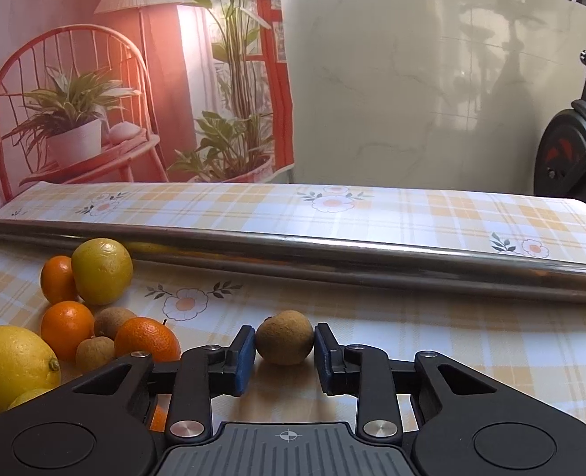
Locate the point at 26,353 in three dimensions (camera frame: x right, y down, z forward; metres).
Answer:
(-0.134, 0.056, 0.117)

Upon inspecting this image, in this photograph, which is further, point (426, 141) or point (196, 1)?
point (426, 141)

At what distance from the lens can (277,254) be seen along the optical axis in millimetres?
206

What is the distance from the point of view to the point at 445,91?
3.445 feet

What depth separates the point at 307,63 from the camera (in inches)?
43.39

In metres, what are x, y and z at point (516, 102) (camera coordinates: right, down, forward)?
(0.868, -0.538, 0.981)

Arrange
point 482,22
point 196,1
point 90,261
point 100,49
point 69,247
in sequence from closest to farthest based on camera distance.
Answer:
point 90,261 < point 69,247 < point 100,49 < point 196,1 < point 482,22

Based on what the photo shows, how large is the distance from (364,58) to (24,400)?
4.147ft

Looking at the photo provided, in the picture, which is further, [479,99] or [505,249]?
[479,99]

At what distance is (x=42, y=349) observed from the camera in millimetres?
126

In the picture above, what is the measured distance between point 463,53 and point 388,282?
3.904 ft

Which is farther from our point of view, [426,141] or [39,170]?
[426,141]

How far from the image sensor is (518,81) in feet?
3.067

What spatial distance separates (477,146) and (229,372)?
1.339 metres

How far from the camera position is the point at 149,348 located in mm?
140

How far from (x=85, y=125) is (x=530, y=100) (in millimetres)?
1470

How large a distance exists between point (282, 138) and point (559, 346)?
1.062 metres

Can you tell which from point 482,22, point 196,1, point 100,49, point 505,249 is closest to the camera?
point 505,249

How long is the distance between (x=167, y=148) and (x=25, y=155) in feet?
1.259

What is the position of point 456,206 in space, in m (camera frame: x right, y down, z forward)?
(0.157, -0.032, 0.289)

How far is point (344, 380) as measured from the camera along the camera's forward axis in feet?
0.308

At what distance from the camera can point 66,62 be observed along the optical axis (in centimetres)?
52.4

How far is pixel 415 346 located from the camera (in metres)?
0.160
